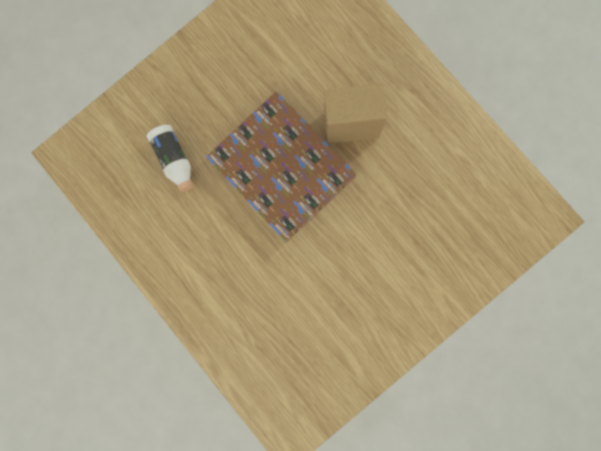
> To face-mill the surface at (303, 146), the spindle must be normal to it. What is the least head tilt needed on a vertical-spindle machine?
about 0°
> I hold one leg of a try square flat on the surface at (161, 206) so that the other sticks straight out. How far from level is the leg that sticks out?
about 90°
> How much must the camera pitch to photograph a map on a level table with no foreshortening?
about 5°
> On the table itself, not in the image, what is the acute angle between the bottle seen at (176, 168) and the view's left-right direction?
about 63°
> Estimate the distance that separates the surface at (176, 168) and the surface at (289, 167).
about 23.6 cm
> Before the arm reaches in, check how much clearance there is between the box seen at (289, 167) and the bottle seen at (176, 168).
about 4.0 cm
